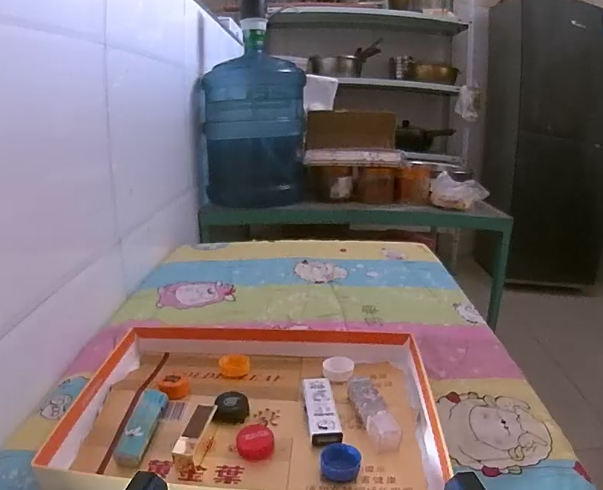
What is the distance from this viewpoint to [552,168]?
1963 mm

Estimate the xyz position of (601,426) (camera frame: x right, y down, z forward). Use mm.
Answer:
(885, 481, 1101)

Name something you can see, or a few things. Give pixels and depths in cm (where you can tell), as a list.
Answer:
- clear bottle (373,411)
- white box (321,411): 36.5 cm
- brown-and-white box (194,435): 32.8 cm
- light-blue case (134,430): 33.8 cm
- red cap (254,443): 32.9 cm
- dark fridge (550,138): 192.5 cm

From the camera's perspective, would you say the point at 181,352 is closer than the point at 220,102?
Yes

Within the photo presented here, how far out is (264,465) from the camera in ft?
1.06

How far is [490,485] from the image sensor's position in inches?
11.59

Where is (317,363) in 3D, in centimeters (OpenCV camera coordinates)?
(1.6, 11.9, 46.7)

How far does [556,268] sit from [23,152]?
2288mm

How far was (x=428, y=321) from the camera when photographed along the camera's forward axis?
0.57 metres

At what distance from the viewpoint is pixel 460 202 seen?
1.19 meters

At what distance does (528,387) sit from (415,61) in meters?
2.07

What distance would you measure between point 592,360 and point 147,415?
1663 millimetres

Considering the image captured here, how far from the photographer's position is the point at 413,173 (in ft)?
4.04

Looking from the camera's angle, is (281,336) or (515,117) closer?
(281,336)

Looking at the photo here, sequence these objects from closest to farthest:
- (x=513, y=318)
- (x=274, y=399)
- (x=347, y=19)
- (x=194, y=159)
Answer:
(x=274, y=399) < (x=194, y=159) < (x=513, y=318) < (x=347, y=19)

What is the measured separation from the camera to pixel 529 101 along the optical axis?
6.188ft

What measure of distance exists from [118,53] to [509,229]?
3.246 ft

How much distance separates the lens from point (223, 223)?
1184 millimetres
